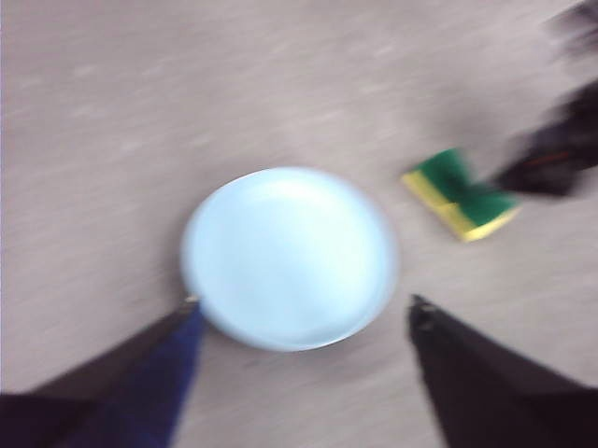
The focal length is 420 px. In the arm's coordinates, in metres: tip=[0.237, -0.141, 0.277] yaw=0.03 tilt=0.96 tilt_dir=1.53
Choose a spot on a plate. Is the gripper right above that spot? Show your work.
Plate: pixel (287, 257)
Spot straight below the gripper: (278, 440)
Gap right in the image ≈ 0.004 m
Gap up in the image ≈ 0.167 m
Image right, in the arm's axes = (cos(yaw), sin(yaw)) = (cos(0.03), sin(0.03)) = (1.000, 0.030)
Image up, in the arm's axes = (-sin(yaw), cos(yaw)) = (-0.030, 1.000)
Move = gap right * image right + gap up * image up = 0.004 * (1.000, 0.030) + 0.167 * (-0.030, 1.000) = (-0.001, 0.167) m
Target = tip + move = (0.237, -0.141) + (-0.001, 0.167) = (0.236, 0.026) m
Length of the move = sqrt((-0.001)^2 + 0.167^2) = 0.167 m
Lined up (within 0.02 m)? 0.167 >= 0.02, so no
